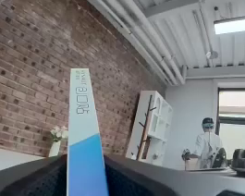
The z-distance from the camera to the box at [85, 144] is 0.103 m.
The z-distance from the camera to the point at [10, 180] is 0.059 m.
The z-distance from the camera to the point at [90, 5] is 1.500 m.
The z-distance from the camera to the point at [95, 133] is 0.111 m.
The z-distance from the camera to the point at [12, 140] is 0.866 m.
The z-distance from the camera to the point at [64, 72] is 1.252 m.
